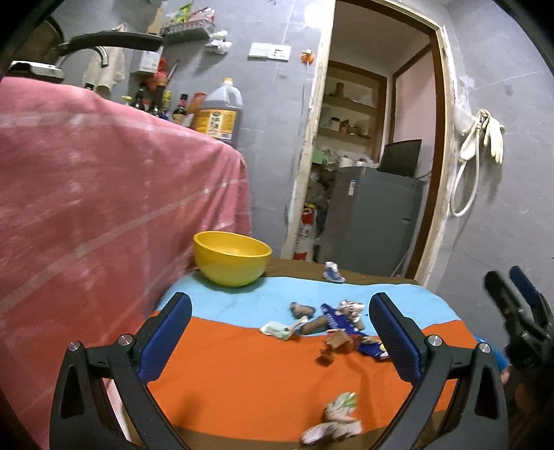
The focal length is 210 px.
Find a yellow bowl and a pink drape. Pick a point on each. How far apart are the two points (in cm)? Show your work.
Yellow bowl: pixel (231, 258), depth ≈ 30.0 cm
Pink drape: pixel (104, 208), depth ≈ 14.0 cm
Offset across the image ≈ 10.4 cm
Depth offset = 30.0 − 14.0 = 16.0 cm
Total distance = √(offset across the image² + depth offset²) = √(10.4² + 16.0²) = 19.1 cm
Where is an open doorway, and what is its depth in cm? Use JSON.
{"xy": [374, 138], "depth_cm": 186.3}
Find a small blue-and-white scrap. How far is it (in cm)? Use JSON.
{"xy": [333, 272], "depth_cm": 39.1}
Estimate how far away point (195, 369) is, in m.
0.17
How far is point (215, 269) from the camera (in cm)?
30.9
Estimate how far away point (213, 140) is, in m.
0.40
